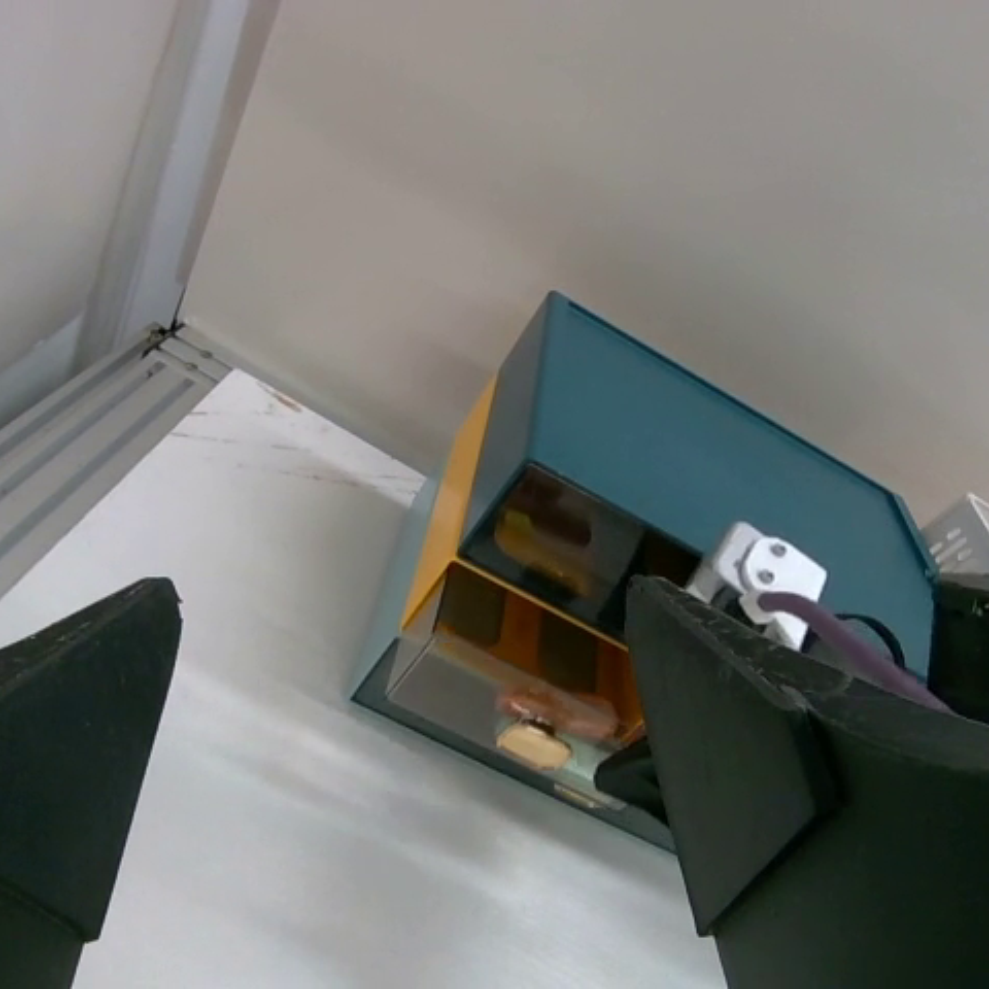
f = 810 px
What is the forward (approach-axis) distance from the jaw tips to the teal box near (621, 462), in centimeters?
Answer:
21.9 cm
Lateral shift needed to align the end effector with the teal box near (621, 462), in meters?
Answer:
right: 0.114 m
